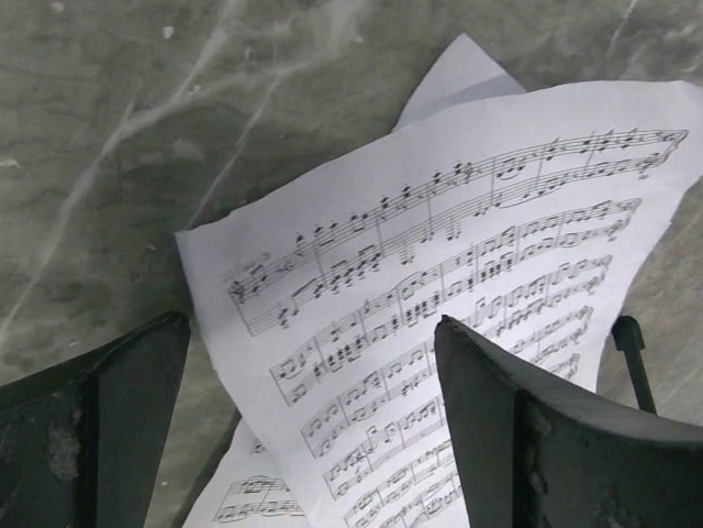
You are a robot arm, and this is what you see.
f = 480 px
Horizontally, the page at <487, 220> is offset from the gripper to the right.
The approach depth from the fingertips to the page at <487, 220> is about 57 millimetres.
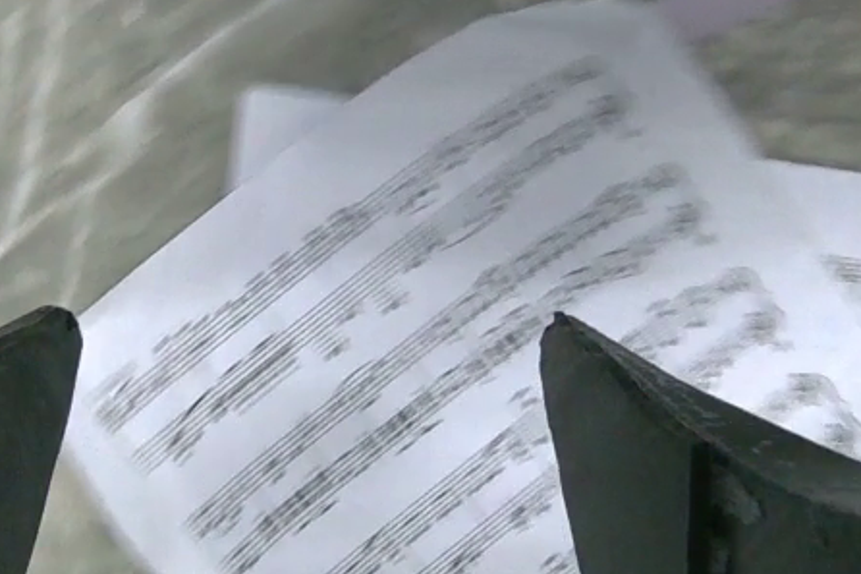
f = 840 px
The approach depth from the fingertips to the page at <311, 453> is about 24 millimetres.
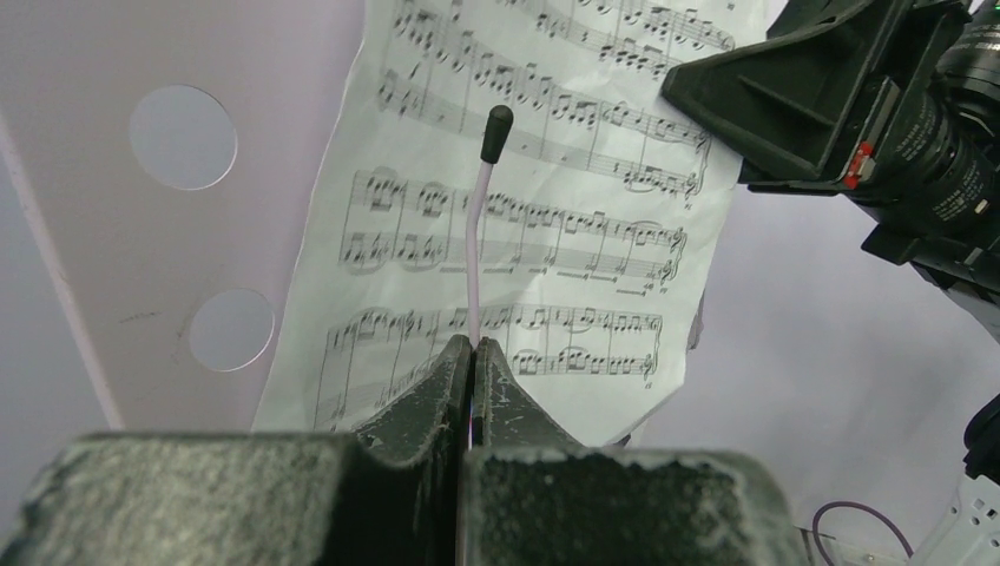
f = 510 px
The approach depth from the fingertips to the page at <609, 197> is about 86 millimetres.
